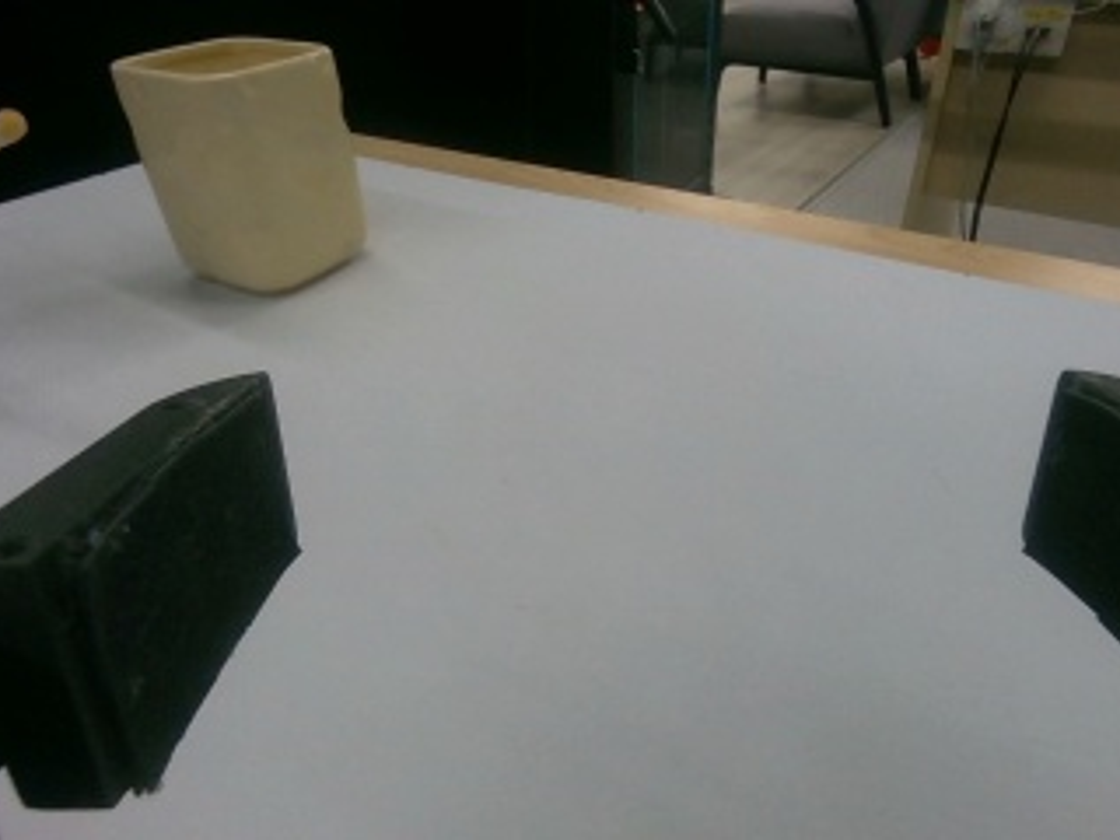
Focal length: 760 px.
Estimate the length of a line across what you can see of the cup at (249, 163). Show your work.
True size ≈ 10.4 cm
Opposite edges: (151, 185), (353, 140)
Size in the image = √((353 − 151)² + (185 − 140)²) = 207 px
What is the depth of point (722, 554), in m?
0.25
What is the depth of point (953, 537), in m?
0.25
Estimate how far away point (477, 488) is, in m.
0.28
